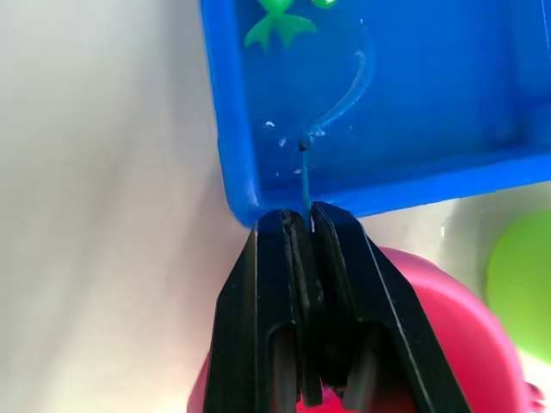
(1) Find the distance between the surface at [181, 100] and the camera. (Unit: inches)
Solution: 7.1
(2) At what distance from the camera does the surface at [52, 348] appear (inches)?
Solution: 7.0
(3) how far away is the surface at [52, 348] from the surface at [312, 360]
(Unit: inches)
Solution: 7.0
